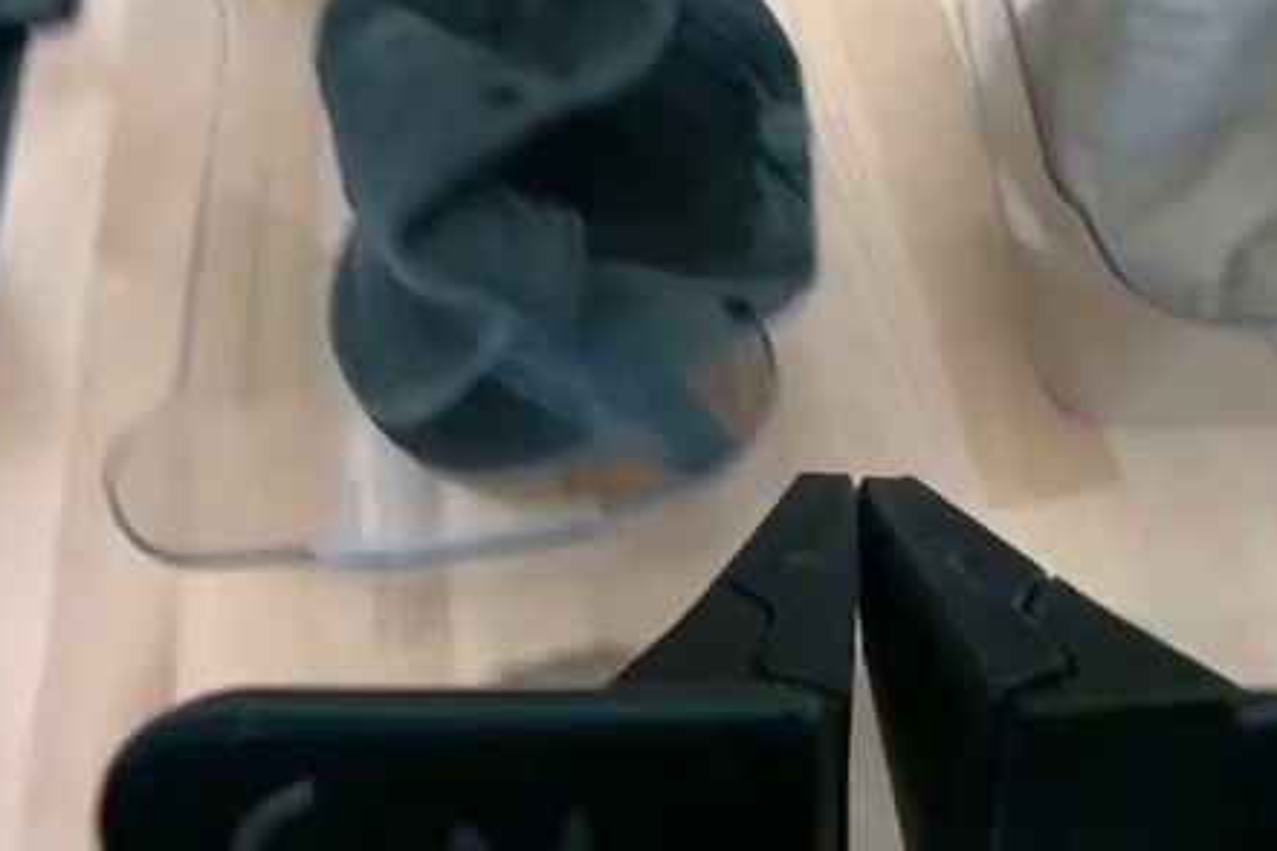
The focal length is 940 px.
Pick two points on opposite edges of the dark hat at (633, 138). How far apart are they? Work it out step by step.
Physical size: about 12.0 cm
Edges: (337, 138), (806, 138)
Size in the image = 806 - 337 = 469 px
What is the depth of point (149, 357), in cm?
36.3
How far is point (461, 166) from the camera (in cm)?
17.6
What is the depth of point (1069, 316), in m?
0.355
